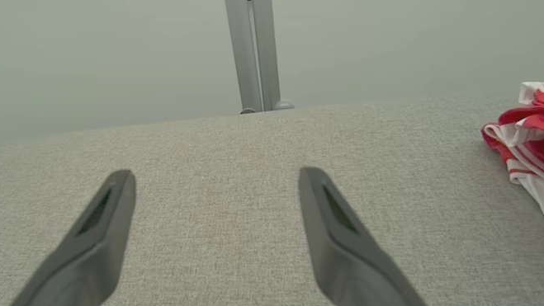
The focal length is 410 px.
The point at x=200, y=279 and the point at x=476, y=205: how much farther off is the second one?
By about 0.041 m.
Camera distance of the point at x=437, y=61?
That's 0.722 m.
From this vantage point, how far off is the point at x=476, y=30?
About 0.695 m from the camera.
